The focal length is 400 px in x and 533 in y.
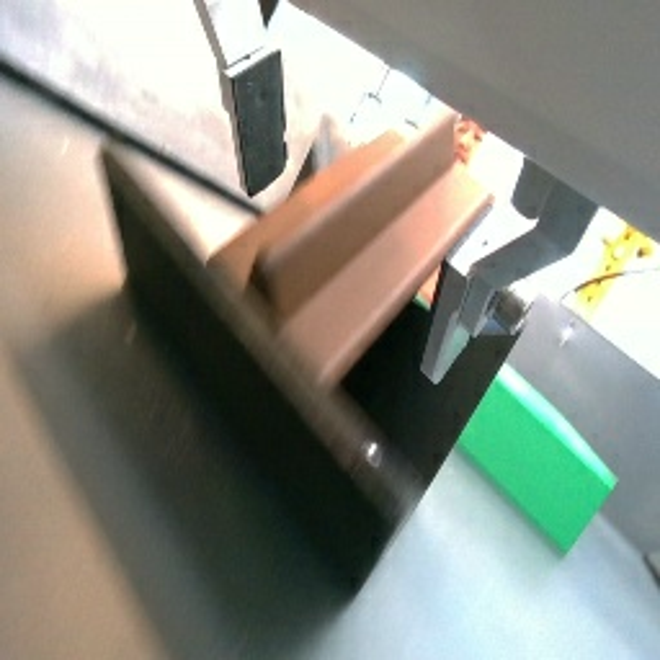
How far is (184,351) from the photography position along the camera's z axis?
135 millimetres

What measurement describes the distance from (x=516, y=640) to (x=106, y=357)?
0.165 metres

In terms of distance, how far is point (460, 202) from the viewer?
15.5cm

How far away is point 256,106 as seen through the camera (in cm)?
15.3

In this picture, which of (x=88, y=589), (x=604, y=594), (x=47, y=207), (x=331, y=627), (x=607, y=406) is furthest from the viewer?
(x=607, y=406)

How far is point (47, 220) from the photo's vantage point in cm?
15.5

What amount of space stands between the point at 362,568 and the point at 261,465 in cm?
3.8

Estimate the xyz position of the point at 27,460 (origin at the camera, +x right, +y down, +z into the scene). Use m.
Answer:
(-0.060, 0.020, 0.081)

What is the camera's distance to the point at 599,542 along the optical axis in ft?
1.202

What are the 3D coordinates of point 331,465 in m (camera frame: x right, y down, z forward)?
(0.002, 0.024, 0.094)

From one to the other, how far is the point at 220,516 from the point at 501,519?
0.651 ft

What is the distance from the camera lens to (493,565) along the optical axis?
0.187m

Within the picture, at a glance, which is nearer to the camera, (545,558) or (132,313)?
(132,313)

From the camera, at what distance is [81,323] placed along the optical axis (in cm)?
12.3

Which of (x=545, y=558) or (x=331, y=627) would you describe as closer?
(x=331, y=627)

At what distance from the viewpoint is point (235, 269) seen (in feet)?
0.424

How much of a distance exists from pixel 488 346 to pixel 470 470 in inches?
5.17

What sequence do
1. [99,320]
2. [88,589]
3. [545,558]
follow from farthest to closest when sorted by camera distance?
1. [545,558]
2. [99,320]
3. [88,589]

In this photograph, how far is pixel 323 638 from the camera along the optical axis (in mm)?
96

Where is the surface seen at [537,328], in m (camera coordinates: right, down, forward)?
(0.295, -0.001, 0.549)

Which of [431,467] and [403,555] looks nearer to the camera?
[403,555]

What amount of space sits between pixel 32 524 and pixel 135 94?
31.0cm

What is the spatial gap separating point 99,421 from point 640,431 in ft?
1.935
